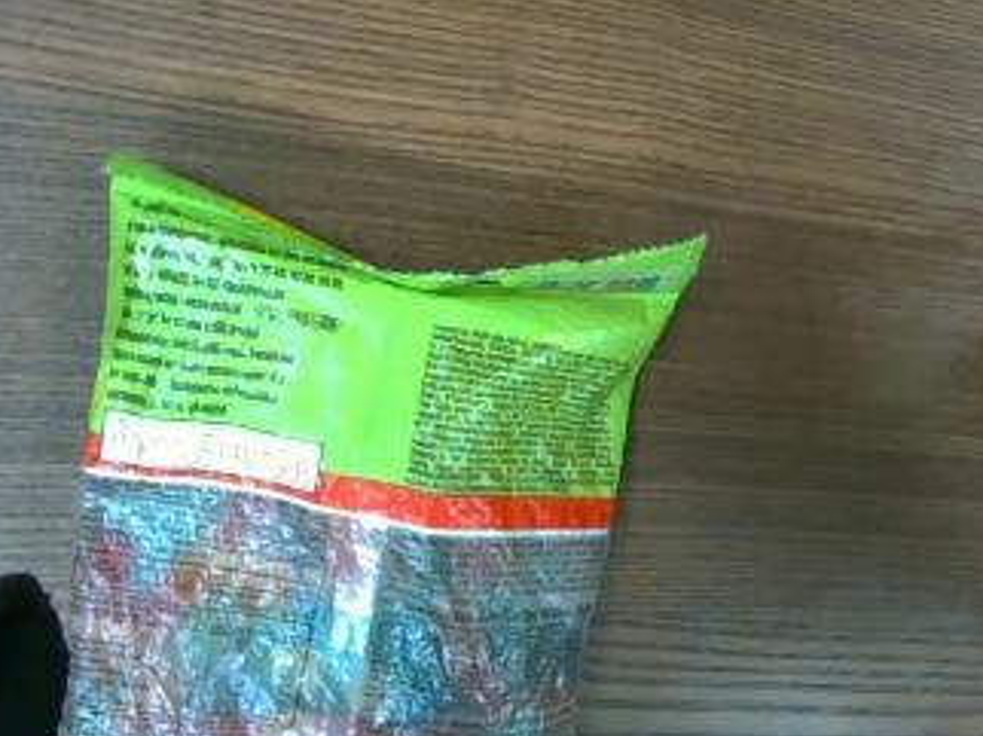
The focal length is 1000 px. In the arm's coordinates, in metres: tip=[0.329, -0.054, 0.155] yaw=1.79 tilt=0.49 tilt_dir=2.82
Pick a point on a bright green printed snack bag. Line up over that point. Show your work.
Bright green printed snack bag: at (358, 416)
Where the gripper would land: (394, 400)
Offset right in the picture ≈ -0.008 m
Offset up in the picture ≈ -0.003 m
Picture right, in the arm's axes = (cos(yaw), sin(yaw)) = (cos(1.79), sin(1.79)) = (-0.217, 0.976)
Picture up, in the arm's axes = (-sin(yaw), cos(yaw)) = (-0.976, -0.217)
Move = offset right * picture right + offset up * picture up = -0.008 * (-0.217, 0.976) + (-0.003) * (-0.976, -0.217) = (0.005, -0.007) m
New position = tip + move = (0.329, -0.054) + (0.005, -0.007) = (0.334, -0.061) m
Distance to move = sqrt(0.005^2 + (-0.007)^2) = 0.009 m
Already lined up (within 0.02 m)? 0.009 < 0.02, so yes
